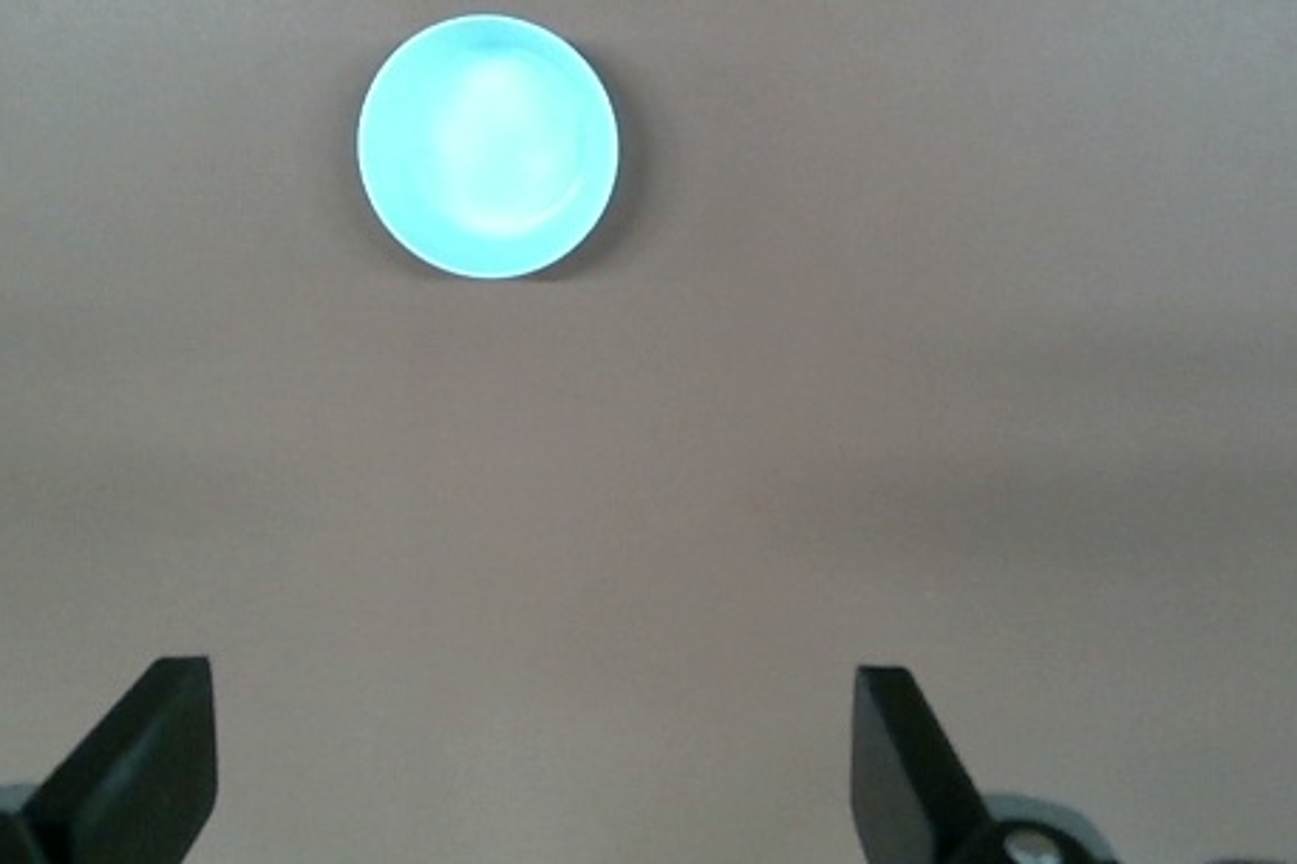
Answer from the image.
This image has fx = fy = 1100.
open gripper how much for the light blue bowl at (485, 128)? 12.0 cm
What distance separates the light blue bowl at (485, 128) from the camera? 53.9 cm
